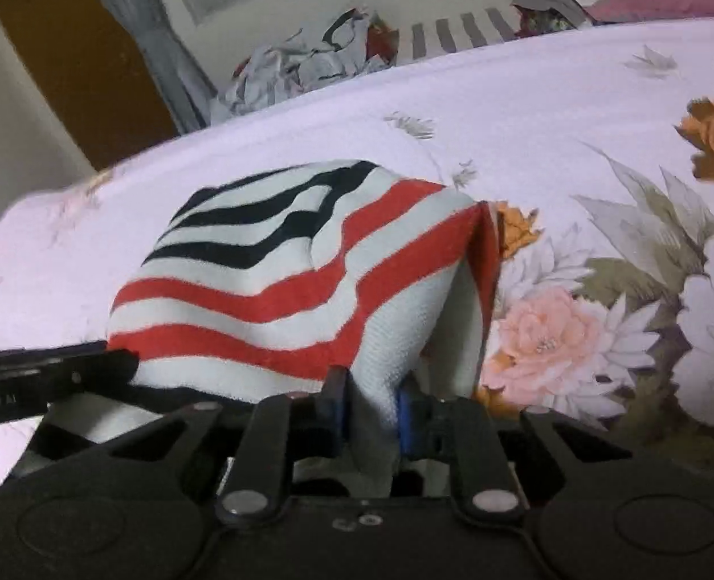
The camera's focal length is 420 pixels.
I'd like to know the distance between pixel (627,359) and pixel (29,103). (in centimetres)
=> Roughly 303.4 centimetres.
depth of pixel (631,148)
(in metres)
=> Roughly 0.218 metres.
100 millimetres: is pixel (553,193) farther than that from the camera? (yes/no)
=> Yes.
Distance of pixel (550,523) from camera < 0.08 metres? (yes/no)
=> Yes.
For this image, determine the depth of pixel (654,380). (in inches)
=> Roughly 5.4 inches.
